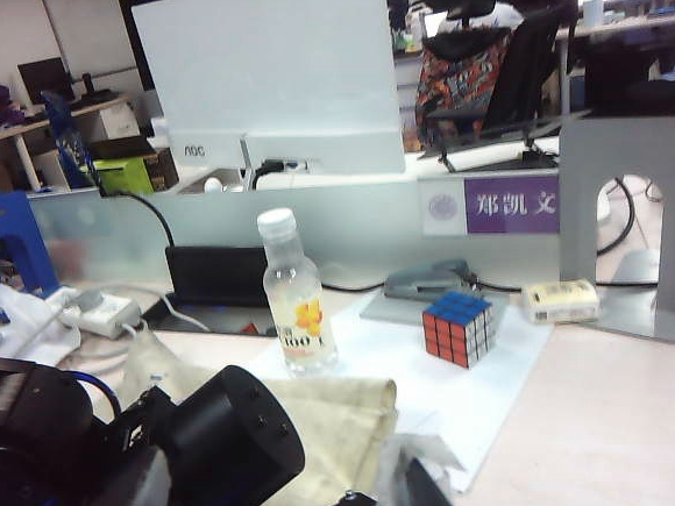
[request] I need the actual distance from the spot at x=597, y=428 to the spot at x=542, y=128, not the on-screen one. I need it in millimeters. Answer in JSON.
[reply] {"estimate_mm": 673}
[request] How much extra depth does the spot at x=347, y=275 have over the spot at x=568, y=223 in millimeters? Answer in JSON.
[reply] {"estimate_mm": 164}
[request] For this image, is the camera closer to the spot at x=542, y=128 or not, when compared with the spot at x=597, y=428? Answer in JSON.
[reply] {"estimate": false}
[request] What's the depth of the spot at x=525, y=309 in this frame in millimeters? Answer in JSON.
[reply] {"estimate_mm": 674}
